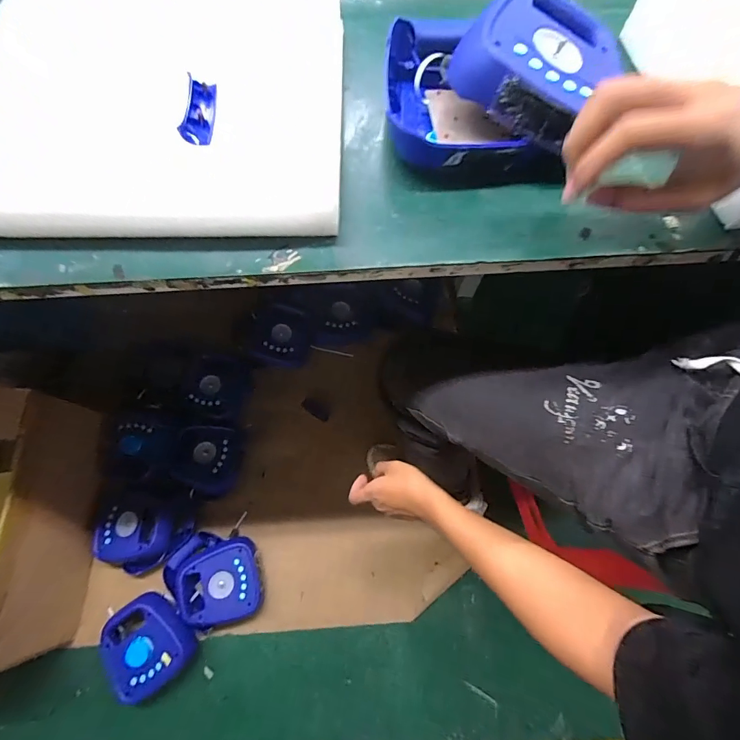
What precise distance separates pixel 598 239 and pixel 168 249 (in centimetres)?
39.9

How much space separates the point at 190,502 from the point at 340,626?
0.450m

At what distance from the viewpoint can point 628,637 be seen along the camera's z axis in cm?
31.0

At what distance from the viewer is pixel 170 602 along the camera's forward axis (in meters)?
0.879

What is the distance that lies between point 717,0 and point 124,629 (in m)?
1.403

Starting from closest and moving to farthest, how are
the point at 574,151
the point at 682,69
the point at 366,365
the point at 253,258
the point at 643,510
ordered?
the point at 574,151
the point at 253,258
the point at 643,510
the point at 682,69
the point at 366,365

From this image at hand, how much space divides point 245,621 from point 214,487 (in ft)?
0.990

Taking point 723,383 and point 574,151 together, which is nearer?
point 574,151

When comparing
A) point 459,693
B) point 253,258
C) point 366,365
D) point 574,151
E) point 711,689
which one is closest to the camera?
point 711,689

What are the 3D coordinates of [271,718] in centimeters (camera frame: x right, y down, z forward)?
(-21.0, 74.7, 84.6)

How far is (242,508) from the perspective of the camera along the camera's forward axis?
3.152ft

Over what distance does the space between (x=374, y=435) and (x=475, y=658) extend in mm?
538

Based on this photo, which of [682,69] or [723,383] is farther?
[682,69]

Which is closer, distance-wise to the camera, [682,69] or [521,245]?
[521,245]

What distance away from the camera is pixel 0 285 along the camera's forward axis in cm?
35.0

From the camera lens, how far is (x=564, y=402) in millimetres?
453

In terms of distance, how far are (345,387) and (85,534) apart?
0.707 m

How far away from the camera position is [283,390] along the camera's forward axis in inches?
41.86

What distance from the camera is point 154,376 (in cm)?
98.7

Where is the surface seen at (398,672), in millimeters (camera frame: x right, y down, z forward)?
(62, 662, 863)

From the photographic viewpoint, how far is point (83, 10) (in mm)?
446

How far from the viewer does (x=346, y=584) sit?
925 mm

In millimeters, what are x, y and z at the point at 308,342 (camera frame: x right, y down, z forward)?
(-171, -76, 1093)
